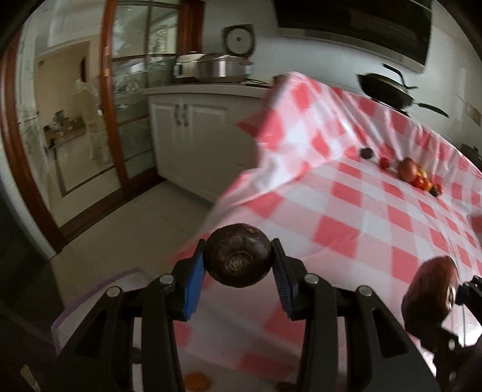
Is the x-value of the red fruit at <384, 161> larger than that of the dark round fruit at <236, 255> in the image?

yes

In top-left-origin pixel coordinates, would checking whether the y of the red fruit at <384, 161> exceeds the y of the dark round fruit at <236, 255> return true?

no

